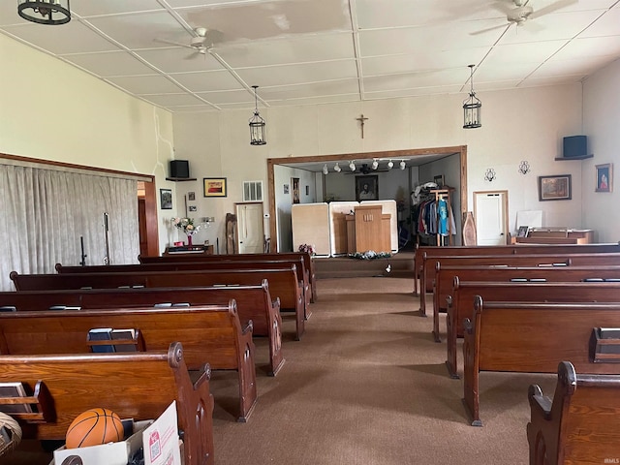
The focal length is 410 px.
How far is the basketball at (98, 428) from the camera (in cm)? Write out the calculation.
Edge pixels: (65, 436), (123, 426)
True size ≈ 22.6 cm
Apparent size = √((123 - 65)² + (436 - 426)²) = 59 px
Depth = focal length · true size / apparent size = 410 · 22.6 / 59 = 157.1 cm
